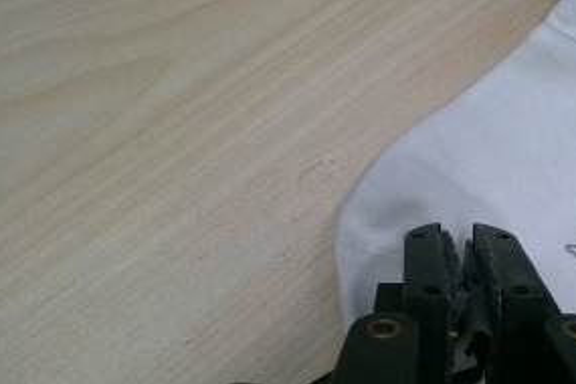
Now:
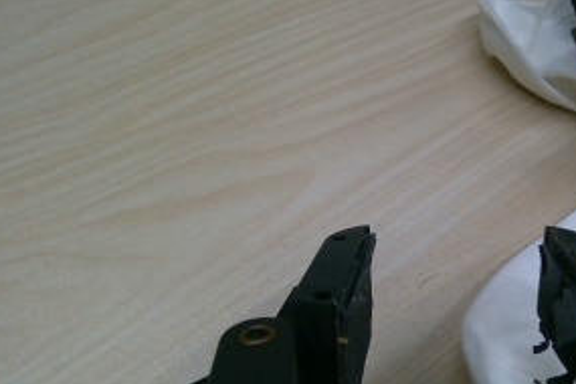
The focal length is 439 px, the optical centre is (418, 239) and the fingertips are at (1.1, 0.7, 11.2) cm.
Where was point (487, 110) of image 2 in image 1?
out of view
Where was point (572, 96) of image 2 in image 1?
out of view
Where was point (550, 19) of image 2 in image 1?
out of view
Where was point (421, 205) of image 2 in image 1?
[304, 86]
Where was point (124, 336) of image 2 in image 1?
out of view
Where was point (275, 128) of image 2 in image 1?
[126, 8]
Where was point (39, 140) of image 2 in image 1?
out of view
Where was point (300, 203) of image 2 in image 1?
[157, 93]
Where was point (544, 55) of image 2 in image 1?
out of view
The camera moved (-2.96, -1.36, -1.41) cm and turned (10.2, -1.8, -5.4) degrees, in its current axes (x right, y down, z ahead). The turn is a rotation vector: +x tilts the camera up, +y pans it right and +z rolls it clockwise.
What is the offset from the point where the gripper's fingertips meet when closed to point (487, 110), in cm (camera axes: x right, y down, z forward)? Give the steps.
Same point in image 1: out of view, so can't triangulate
Depth ≈ 19.1 cm
Right of the camera = (x - centre x) · depth / focal length = (487 - 418) · 19.1 / 439 = 3.0 cm
Down from the camera = (y - centre y) · depth / focal length = (110 - 239) · 19.1 / 439 = -5.6 cm
From the fingertips = (right, down, depth) - fingertips = (3.0, -5.6, 19.1) - (1.1, 0.7, 11.2) = (1.9, -6.3, 7.9) cm
Between the fingers? no
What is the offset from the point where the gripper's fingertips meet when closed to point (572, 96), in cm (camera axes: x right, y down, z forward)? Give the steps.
Same point in image 1: out of view, so can't triangulate
Depth ≈ 19.0 cm
Right of the camera = (x - centre x) · depth / focal length = (572 - 418) · 19.0 / 439 = 6.7 cm
Down from the camera = (y - centre y) · depth / focal length = (96 - 239) · 19.0 / 439 = -6.2 cm
From the fingertips = (right, down, depth) - fingertips = (6.7, -6.2, 19.0) - (1.1, 0.7, 11.2) = (5.6, -6.9, 7.8) cm
Between the fingers? no
